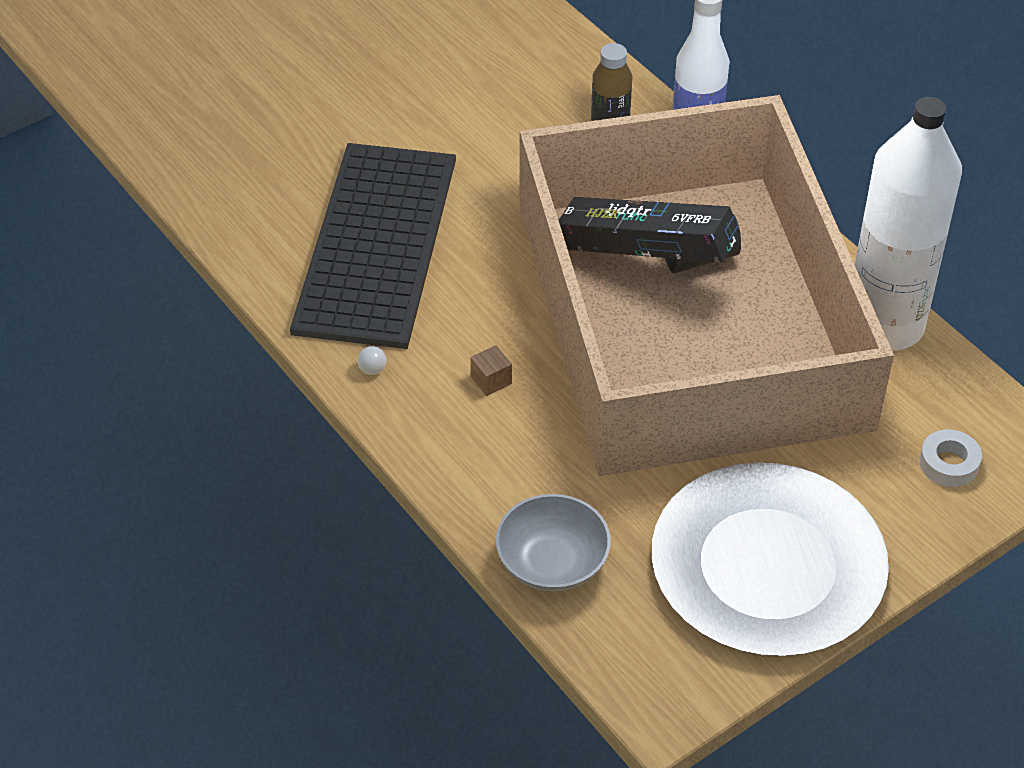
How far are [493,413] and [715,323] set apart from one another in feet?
0.896

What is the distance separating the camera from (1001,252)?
10.438 feet

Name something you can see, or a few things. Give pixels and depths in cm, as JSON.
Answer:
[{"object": "block", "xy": [491, 370], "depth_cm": 209.7}]

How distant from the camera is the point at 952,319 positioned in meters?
3.087

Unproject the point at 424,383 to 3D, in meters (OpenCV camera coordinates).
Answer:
(-0.094, -0.001, 2.128)

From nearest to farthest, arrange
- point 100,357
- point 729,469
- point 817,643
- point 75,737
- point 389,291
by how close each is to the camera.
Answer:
point 817,643 → point 729,469 → point 389,291 → point 75,737 → point 100,357

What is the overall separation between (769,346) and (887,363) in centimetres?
18.6

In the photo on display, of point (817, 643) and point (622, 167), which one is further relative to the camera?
point (622, 167)

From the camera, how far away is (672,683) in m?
1.885

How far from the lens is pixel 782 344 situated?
2.160 meters

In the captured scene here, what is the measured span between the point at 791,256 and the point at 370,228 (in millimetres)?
477

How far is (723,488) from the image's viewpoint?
79.54 inches

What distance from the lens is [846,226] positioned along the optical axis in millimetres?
3219

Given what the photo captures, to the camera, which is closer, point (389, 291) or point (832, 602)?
point (832, 602)

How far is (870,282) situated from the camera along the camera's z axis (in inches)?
82.57

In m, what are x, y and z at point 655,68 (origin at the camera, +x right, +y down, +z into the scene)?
(0.250, -0.550, 3.472)

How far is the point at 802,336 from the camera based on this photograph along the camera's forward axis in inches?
85.35

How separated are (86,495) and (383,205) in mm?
829
